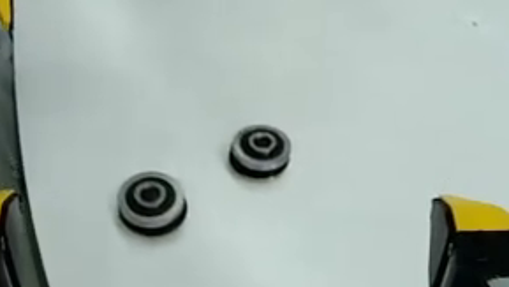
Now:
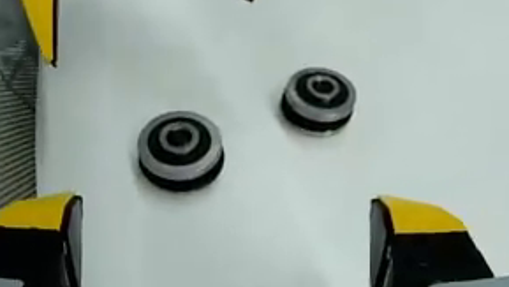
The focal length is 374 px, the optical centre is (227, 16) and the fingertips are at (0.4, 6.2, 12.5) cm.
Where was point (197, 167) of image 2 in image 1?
[166, 217]
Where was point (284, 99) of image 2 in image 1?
[231, 153]
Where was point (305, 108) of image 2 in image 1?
[249, 161]
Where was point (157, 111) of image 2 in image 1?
[130, 172]
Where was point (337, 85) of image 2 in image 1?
[274, 139]
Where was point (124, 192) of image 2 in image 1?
[106, 237]
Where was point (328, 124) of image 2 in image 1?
[269, 171]
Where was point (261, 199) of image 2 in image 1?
[220, 238]
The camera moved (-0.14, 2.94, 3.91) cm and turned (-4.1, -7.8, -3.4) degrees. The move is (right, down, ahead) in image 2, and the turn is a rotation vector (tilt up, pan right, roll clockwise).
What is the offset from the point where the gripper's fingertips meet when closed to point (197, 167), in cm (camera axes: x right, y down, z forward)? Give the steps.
Same point in image 1: (166, 217)
Lens distortion: too large to triangulate
Depth ≈ 16.3 cm
Right of the camera ≈ -1.4 cm
Down from the camera ≈ 7.0 cm
From the fingertips = (right, down, depth) − fingertips = (-1.4, 7.0, 16.3) − (0.4, 6.2, 12.5) = (-1.8, 0.8, 3.8) cm
Would the fingertips close on that exact spot? no
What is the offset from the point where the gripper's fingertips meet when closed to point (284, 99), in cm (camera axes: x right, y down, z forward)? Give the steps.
Same point in image 1: (231, 153)
Lens distortion: too large to triangulate
Depth ≈ 21.0 cm
Right of the camera ≈ 3.3 cm
Down from the camera ≈ 4.8 cm
From the fingertips = (right, down, depth) − fingertips = (3.3, 4.8, 21.0) − (0.4, 6.2, 12.5) = (2.9, -1.4, 8.5) cm
Would the fingertips close on that exact spot? no
